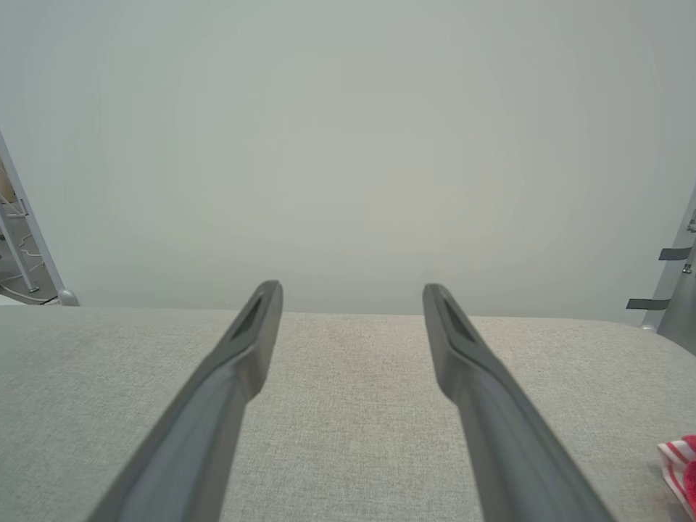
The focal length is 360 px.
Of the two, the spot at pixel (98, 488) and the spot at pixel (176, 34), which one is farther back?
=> The spot at pixel (176, 34).
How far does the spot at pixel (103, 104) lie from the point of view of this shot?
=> Approx. 50.9 cm.
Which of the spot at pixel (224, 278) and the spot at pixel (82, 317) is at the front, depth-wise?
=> The spot at pixel (82, 317).
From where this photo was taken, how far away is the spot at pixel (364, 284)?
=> Approx. 57.7 cm.
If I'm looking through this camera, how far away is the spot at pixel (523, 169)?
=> Approx. 48.6 cm.
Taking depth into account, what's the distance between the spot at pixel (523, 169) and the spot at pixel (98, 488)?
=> Approx. 55.6 cm.
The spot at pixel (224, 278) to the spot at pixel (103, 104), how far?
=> Approx. 31.8 cm.
